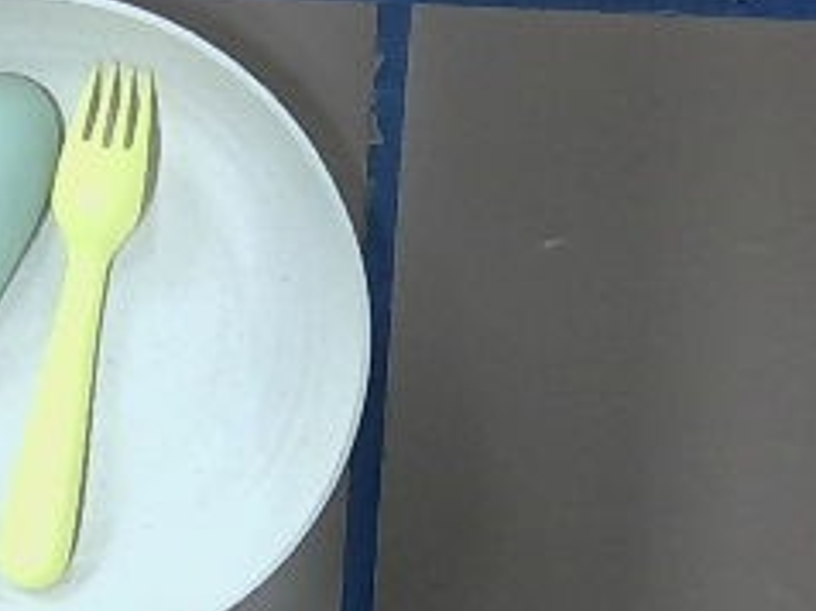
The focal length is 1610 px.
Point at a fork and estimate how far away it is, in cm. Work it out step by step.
Pixel: (101, 176)
Edge pixels: (19, 586), (125, 65)
Apparent size = √((125 − 19)² + (586 − 65)²) = 532 px
Actual size ≈ 15.8 cm
Distance from the camera = focal length × actual size ÷ apparent size = 1610 × 15.8 ÷ 532 = 47.8 cm
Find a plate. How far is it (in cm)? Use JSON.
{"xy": [238, 331], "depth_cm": 48.0}
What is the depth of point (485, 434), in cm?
48.8
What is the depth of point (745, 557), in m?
0.493
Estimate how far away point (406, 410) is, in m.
0.487
